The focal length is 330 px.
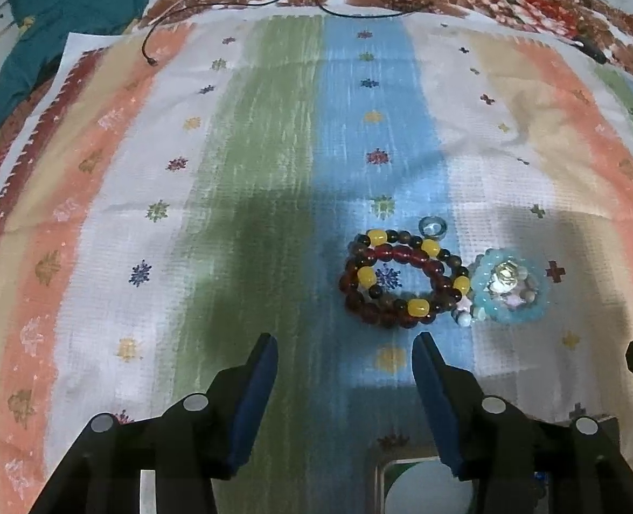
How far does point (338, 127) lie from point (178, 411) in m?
0.282

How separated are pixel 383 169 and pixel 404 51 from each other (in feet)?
0.731

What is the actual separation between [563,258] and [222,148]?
0.322 meters

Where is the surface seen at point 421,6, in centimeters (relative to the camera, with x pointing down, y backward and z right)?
(-45.5, -44.9, 17.7)

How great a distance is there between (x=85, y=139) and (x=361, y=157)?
0.344 meters

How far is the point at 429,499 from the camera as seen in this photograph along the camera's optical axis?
154mm

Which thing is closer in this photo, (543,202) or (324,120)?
(543,202)

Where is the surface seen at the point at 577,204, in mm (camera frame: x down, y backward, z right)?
(-52, -242, 248)

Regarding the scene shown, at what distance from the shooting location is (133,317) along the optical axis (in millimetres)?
219

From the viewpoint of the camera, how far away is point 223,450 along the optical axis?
66mm

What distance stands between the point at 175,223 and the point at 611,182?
1.468ft

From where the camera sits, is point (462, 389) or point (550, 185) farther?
point (550, 185)

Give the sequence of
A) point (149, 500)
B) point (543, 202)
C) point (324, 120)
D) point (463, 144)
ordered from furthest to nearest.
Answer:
1. point (324, 120)
2. point (463, 144)
3. point (543, 202)
4. point (149, 500)

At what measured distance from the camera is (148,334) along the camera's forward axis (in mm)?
213

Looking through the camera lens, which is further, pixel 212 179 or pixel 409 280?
pixel 212 179

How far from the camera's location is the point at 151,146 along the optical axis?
0.997 feet

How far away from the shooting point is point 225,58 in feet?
1.216

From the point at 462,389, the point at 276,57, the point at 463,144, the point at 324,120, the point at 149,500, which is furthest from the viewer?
the point at 276,57

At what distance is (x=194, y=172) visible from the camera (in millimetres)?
282

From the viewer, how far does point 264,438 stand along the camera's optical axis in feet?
0.585

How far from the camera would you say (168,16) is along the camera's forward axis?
473 millimetres

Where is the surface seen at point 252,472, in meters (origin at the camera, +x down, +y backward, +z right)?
(0.130, -0.168, -0.042)

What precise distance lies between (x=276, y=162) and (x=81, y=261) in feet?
0.659
